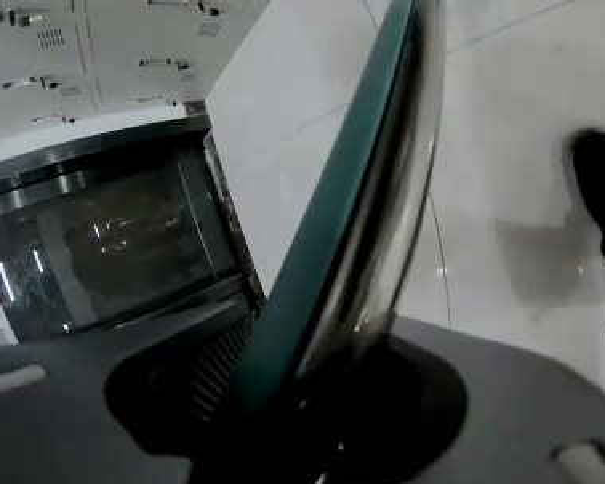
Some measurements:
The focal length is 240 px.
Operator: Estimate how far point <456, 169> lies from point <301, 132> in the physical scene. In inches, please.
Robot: 14.9 inches
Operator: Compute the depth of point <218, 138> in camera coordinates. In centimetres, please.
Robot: 98.5 centimetres
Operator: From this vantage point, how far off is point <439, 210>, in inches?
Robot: 15.6 inches
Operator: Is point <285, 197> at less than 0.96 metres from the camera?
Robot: yep
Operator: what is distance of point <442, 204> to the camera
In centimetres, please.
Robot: 38.7 centimetres
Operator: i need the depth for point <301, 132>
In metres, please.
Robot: 0.570 metres
